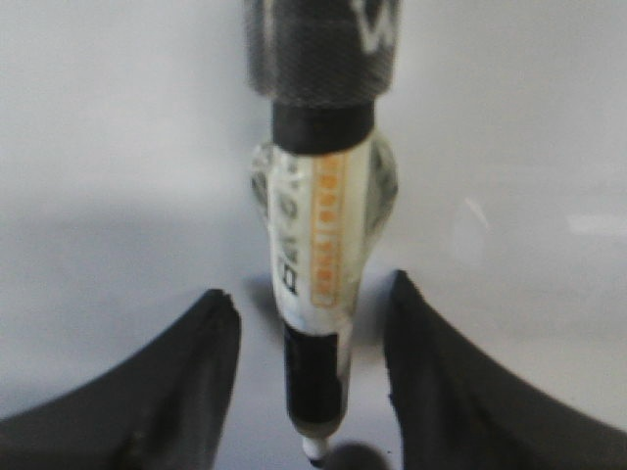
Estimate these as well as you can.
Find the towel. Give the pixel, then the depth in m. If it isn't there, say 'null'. null
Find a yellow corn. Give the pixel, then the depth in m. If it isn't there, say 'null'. null
Is the separation between the marker at (318, 295) and the camera under 0.2 m? Return a boolean. If it isn't there, say 'null'. True
